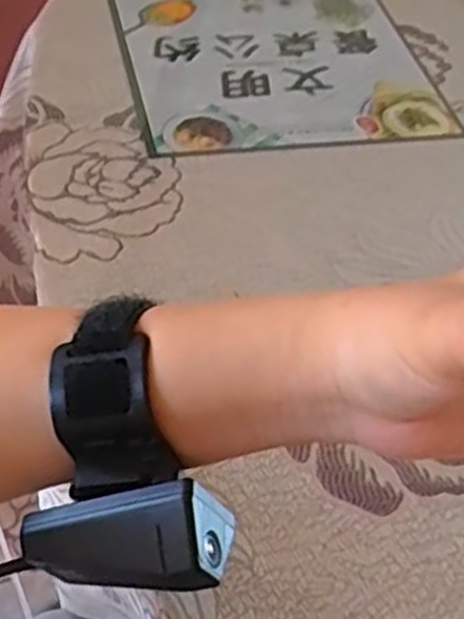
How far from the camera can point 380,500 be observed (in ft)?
1.14

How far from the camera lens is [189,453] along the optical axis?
28.0 centimetres

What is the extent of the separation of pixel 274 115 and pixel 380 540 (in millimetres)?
294

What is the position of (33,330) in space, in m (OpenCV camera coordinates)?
(-0.071, 0.007, 0.294)

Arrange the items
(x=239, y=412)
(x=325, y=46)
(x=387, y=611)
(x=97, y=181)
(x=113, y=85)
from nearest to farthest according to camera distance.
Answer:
(x=239, y=412)
(x=387, y=611)
(x=97, y=181)
(x=113, y=85)
(x=325, y=46)

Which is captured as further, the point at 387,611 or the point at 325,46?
the point at 325,46

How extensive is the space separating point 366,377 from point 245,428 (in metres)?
0.05

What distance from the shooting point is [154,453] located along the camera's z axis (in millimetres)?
284

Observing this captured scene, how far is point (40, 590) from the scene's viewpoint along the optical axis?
616mm

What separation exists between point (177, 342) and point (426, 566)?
0.470 feet

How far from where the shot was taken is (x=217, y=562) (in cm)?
27.0

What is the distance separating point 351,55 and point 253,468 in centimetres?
34.4

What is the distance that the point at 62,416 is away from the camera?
0.28 m

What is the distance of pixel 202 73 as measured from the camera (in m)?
0.55

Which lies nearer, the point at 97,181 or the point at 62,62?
the point at 97,181

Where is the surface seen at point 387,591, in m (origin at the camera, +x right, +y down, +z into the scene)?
(0.060, 0.109, 0.321)

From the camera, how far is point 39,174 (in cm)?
46.9

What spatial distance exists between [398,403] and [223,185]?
0.879 ft

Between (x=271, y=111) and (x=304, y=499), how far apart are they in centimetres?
27.7

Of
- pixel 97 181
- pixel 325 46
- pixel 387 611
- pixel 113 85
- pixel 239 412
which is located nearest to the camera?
pixel 239 412

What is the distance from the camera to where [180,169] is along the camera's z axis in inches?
19.19

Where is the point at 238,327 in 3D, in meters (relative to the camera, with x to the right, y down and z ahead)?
(0.002, 0.006, 0.270)

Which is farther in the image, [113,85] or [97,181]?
[113,85]
